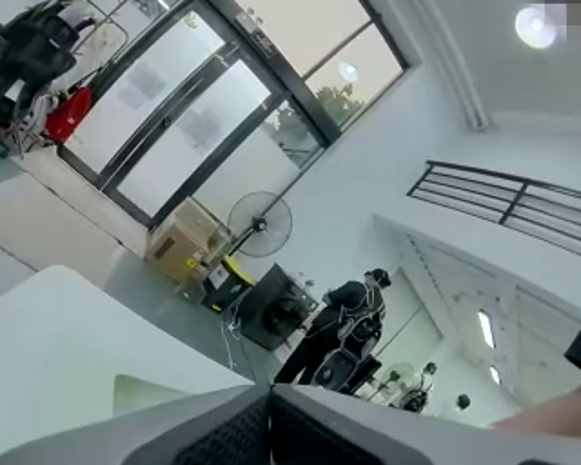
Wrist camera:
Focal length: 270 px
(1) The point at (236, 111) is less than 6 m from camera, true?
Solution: Yes
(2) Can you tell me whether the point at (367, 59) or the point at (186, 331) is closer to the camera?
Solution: The point at (186, 331)
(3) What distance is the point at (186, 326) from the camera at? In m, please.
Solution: 2.09 m
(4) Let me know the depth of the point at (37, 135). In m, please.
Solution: 2.00 m
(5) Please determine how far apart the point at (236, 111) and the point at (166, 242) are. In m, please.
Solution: 1.79 m
